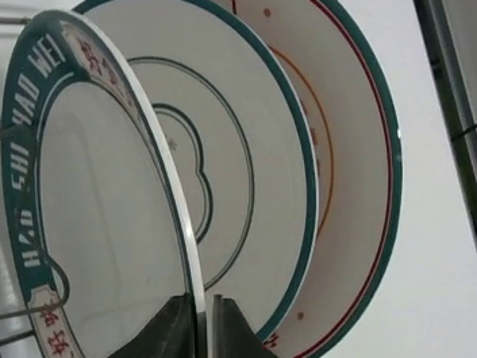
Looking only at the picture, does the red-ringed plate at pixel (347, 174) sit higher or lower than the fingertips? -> higher
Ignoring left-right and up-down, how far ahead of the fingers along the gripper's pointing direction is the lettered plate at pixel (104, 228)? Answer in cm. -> approx. 4 centimetres
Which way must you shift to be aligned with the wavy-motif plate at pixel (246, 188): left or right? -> right
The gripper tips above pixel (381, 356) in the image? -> yes
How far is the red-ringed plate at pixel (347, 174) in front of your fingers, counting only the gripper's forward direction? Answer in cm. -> approx. 7 centimetres
